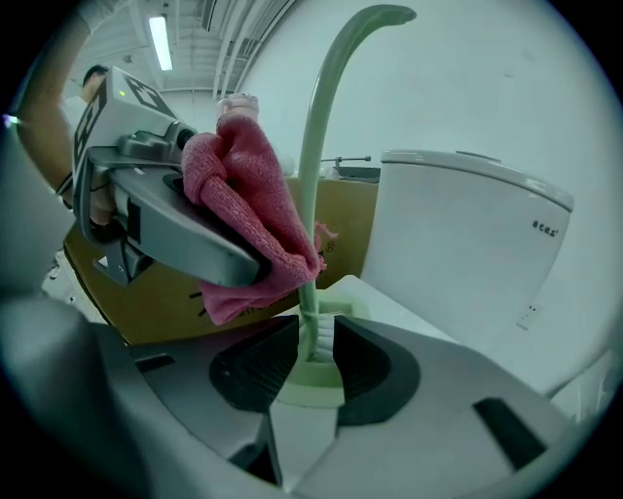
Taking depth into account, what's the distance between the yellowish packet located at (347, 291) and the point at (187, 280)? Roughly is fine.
This image doesn't seem to have a yellowish packet in it.
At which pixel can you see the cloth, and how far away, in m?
(254, 225), 0.08m
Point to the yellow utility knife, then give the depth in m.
The camera can't see the yellow utility knife from here.
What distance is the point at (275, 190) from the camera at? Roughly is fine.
0.09m
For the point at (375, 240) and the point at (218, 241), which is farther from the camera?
the point at (375, 240)
